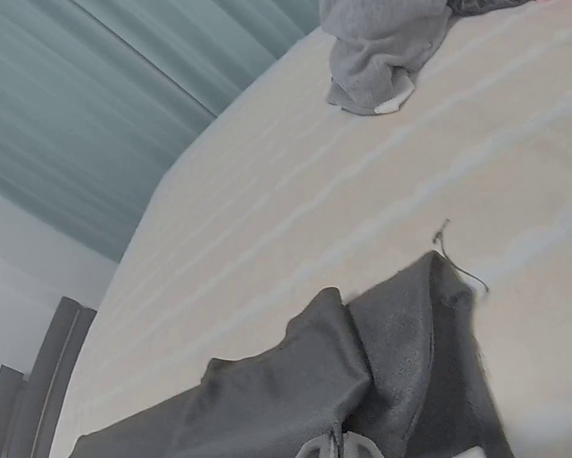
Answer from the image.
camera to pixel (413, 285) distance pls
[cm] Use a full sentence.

Relative to the camera, pixel (413, 285) sits at a depth of 14.0 centimeters.

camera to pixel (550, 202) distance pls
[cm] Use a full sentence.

Relative to the camera, pixel (550, 202) sits at a depth of 12.5 centimeters.

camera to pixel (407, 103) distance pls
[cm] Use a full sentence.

Relative to the camera, pixel (407, 103) sits at a depth of 27.8 centimeters.

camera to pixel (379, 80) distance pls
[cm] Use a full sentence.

Relative to the camera, pixel (379, 80) sits at a depth of 27.3 centimeters.

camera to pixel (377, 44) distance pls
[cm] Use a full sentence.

Relative to the camera, pixel (377, 44) sits at a depth of 27.7 centimeters.

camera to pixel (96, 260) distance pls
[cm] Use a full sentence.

Relative to the camera, pixel (96, 260) sits at a depth of 238.7 centimeters.

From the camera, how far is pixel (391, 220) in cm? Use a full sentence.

The z-distance from the camera to pixel (391, 220) is 20.3 centimeters.

